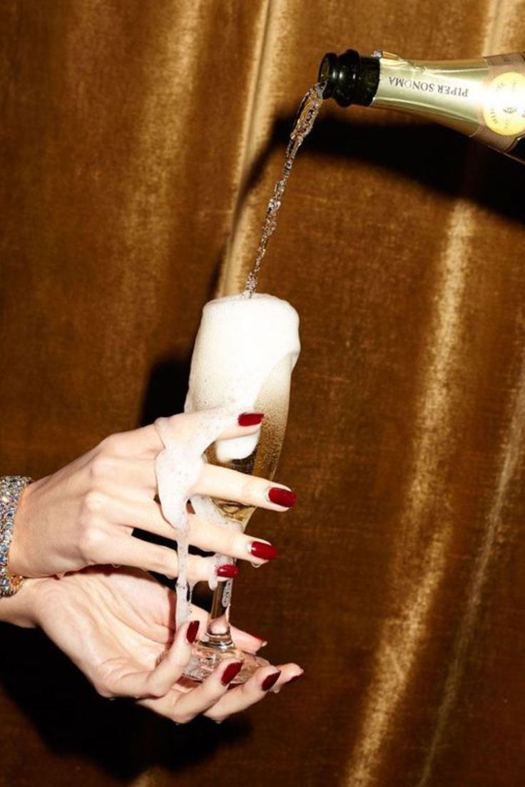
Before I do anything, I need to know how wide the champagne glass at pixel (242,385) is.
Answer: 5.9 cm
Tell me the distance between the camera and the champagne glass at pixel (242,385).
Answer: 81.7 cm
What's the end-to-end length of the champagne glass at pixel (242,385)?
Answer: 22.5 cm
